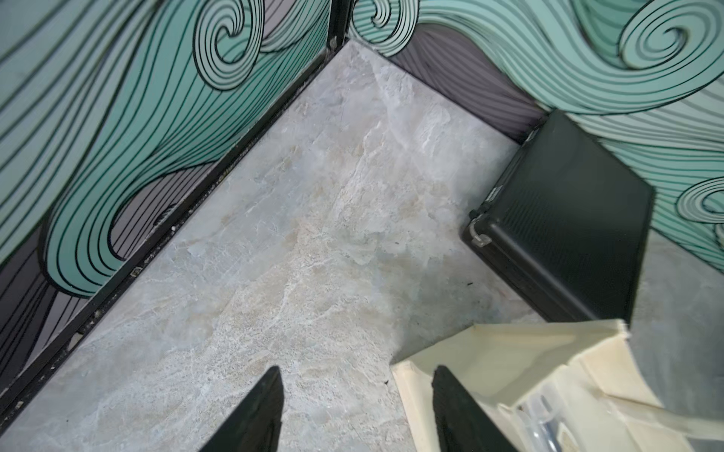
* **the black hard briefcase fingertip range:** 35.5 cm
